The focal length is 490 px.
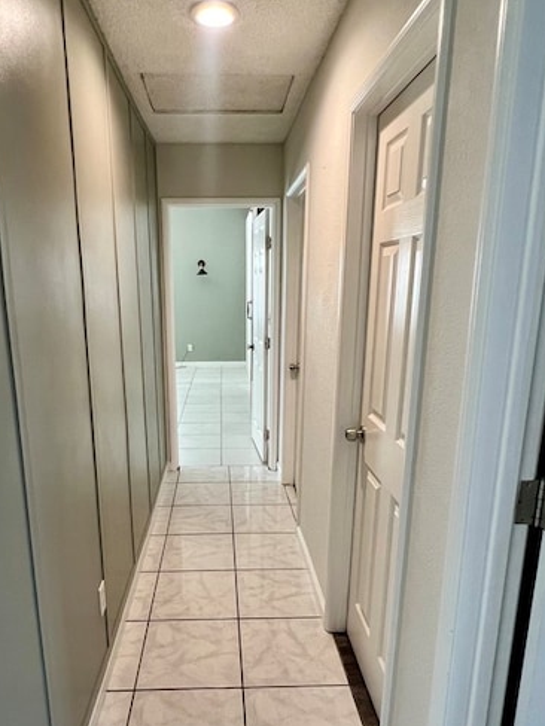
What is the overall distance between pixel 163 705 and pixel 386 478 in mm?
1189

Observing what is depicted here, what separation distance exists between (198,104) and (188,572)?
270 cm

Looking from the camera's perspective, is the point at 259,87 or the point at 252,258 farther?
the point at 252,258

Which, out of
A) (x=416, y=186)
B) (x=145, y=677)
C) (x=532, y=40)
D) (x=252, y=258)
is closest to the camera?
(x=532, y=40)

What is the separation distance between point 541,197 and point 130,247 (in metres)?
2.13

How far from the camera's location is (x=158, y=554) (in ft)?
9.05

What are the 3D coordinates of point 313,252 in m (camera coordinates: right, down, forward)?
(0.18, -0.53, 2.51)

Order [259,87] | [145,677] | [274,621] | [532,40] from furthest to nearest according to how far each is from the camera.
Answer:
[259,87]
[274,621]
[145,677]
[532,40]

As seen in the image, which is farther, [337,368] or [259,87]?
[259,87]

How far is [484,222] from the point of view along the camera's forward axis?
0.93 m

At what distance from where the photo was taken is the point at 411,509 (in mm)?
1265

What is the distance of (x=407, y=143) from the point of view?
1573 mm

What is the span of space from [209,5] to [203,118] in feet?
4.33

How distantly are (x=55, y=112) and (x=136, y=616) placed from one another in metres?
2.08

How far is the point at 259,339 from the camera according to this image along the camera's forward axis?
4435 millimetres

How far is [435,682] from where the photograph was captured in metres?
1.06

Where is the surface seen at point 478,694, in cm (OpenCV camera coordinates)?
(43, 71, 102)

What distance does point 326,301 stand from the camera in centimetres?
224

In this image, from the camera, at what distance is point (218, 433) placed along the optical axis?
511 cm

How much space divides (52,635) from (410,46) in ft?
6.00

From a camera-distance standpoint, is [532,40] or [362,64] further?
[362,64]

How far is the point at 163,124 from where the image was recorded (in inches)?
131

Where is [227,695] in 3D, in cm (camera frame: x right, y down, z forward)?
(-18, 128, 176)
